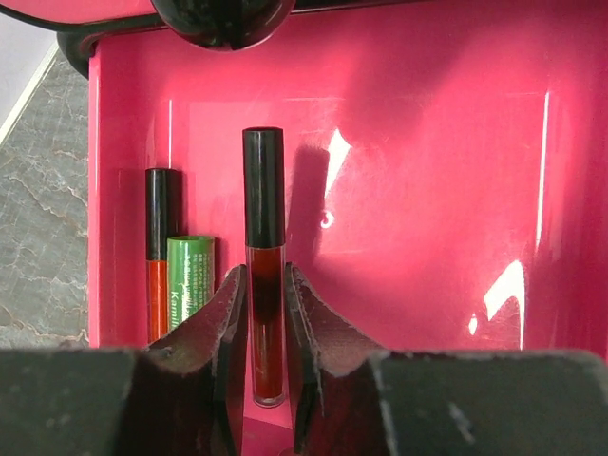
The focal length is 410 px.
[request] Can you see whether the point at (13, 113) or the point at (555, 297) is farther from the camera?
[reply] the point at (13, 113)
[request] The dark-red tube seen at (265, 237) is how far from the camera?
[reply] 133 millimetres
[request] Distance, the dark-red tube seen at (265, 237) to the point at (191, 307)?
[reply] 50 millimetres
[request] What's the depth of the pink tray seen at (441, 189) in this frame?
[reply] 141 millimetres
